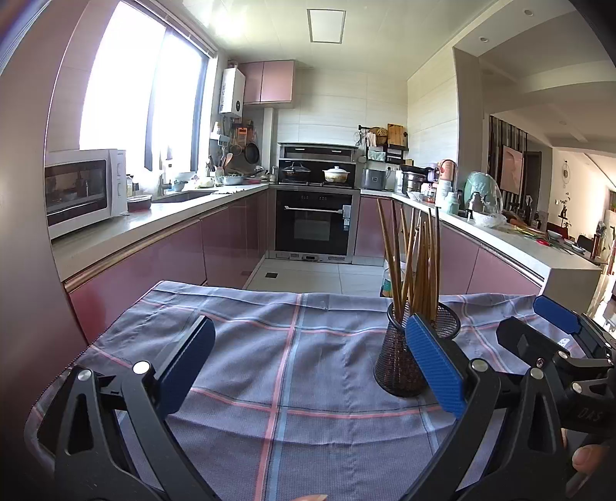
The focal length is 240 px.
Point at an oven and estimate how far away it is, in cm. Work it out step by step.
Position in the image: (315, 220)
Opposite edges: (275, 220), (356, 227)
Size in the image = sqrt((356 - 275)**2 + (227 - 220)**2) = 81 px
Real size ~ 81.6 cm
Depth = focal length * real size / size in the image = 240 * 81.6 / 81 = 241.8 cm
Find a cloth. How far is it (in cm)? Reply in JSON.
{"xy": [285, 413], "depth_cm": 20.9}
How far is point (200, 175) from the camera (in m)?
1.985
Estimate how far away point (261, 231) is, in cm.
220.6
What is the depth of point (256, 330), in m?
0.339
